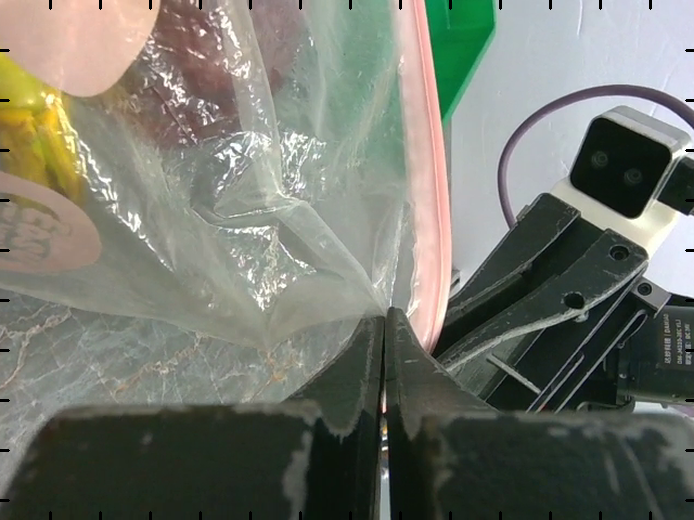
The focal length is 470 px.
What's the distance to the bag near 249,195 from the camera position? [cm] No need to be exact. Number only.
25
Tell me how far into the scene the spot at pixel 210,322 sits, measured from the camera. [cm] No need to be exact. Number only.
26
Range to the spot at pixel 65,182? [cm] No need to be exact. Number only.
19
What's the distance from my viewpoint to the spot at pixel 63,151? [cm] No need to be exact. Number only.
19
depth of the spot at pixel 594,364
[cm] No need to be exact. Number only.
20
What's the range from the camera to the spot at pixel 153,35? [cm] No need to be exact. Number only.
21
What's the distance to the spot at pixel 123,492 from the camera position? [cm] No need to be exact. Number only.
3
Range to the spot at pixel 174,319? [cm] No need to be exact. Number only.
24
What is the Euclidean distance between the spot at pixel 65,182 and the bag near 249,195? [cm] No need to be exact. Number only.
8
